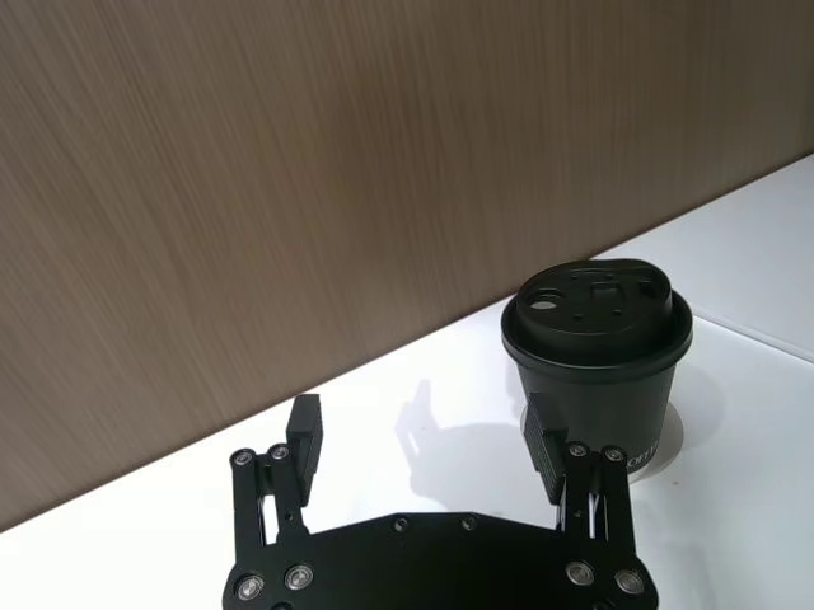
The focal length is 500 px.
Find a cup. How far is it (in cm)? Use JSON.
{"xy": [598, 331], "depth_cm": 21.2}
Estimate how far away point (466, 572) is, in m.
0.107
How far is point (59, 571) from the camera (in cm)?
28.2
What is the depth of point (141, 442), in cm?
35.9
